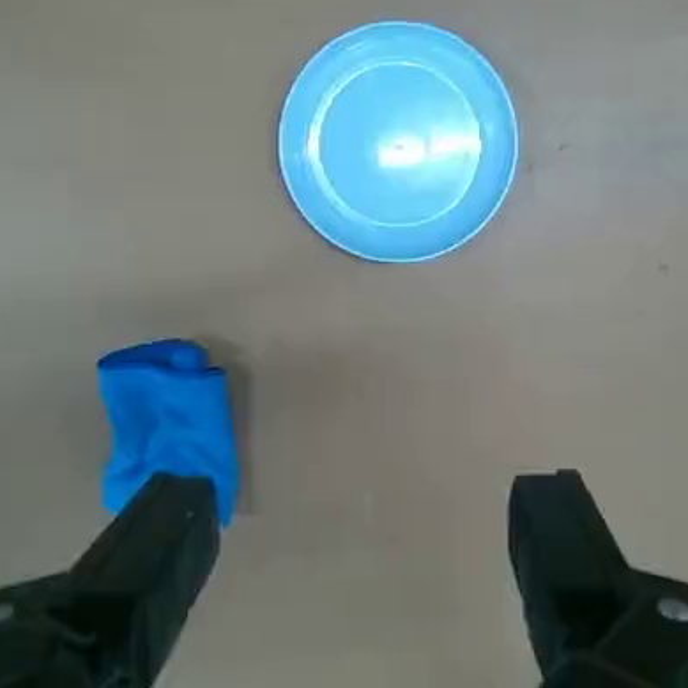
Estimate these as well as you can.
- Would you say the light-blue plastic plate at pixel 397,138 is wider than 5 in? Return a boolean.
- true
